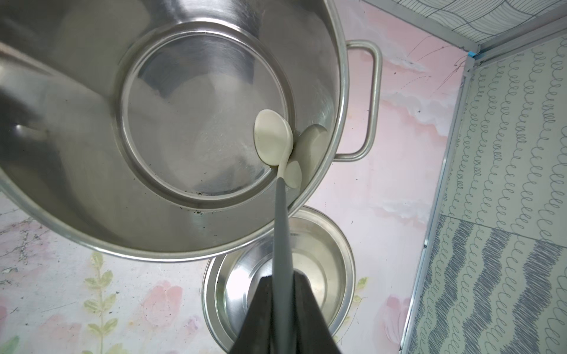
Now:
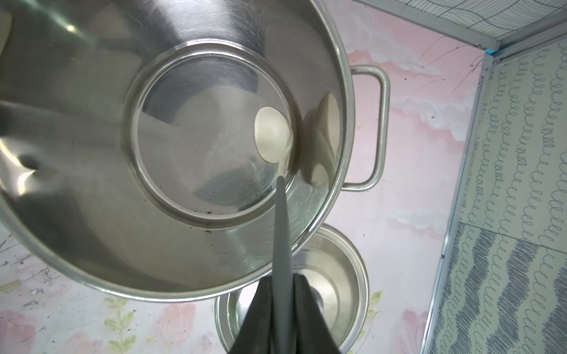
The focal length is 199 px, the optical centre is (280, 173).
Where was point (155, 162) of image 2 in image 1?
[145, 139]
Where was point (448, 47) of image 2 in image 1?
[434, 46]
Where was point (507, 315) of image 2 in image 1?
[482, 299]
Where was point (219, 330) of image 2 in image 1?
[206, 314]
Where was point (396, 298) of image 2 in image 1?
[380, 284]
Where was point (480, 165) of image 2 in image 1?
[461, 161]
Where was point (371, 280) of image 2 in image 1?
[357, 266]
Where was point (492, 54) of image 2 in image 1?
[473, 57]
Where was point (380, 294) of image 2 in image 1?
[366, 281]
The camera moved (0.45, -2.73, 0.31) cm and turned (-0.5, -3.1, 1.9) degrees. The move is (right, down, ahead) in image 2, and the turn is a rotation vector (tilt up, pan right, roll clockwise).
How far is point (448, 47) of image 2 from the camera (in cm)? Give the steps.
Same point in image 1: (434, 46)
Lens distortion: small, but non-square pixels can throw off triangulation
Estimated depth ≈ 36.3 cm
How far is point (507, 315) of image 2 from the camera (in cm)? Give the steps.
Same point in image 1: (482, 299)
Lens distortion: small, but non-square pixels can throw off triangulation
Estimated depth ≈ 33.7 cm
